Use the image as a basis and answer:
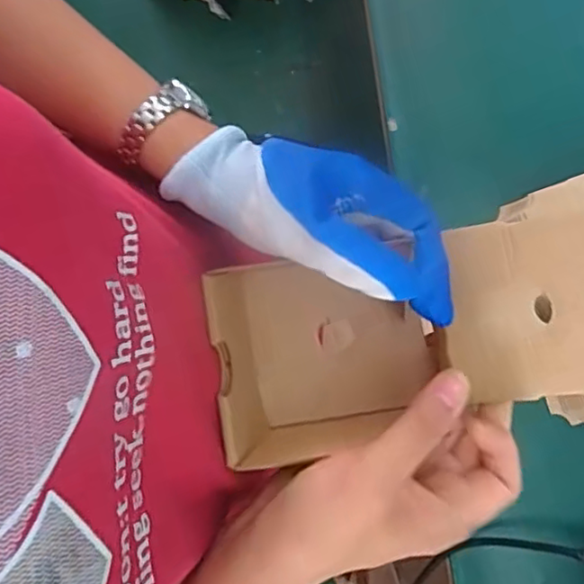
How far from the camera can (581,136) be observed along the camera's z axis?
50.5 cm

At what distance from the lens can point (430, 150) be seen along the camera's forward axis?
0.531 meters

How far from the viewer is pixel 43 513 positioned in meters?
0.217

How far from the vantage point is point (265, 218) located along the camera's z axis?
0.297m

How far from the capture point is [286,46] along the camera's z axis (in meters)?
1.382

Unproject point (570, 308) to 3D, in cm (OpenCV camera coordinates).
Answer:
(14.5, 0.6, 30.7)

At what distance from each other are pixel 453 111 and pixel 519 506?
0.347m

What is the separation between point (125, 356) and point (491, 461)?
0.188 meters

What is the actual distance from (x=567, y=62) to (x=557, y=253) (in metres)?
0.296

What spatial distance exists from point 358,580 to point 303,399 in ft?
3.219

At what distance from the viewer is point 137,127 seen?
316 mm

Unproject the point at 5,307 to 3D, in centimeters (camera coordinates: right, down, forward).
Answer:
(-9.1, 0.1, 20.8)

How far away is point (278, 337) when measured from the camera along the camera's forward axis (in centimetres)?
36.5

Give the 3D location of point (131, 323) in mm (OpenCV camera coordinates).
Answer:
(-63, 9, 255)

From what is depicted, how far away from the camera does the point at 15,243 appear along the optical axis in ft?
0.693

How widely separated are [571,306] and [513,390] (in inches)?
2.19

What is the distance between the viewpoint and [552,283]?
30.8cm
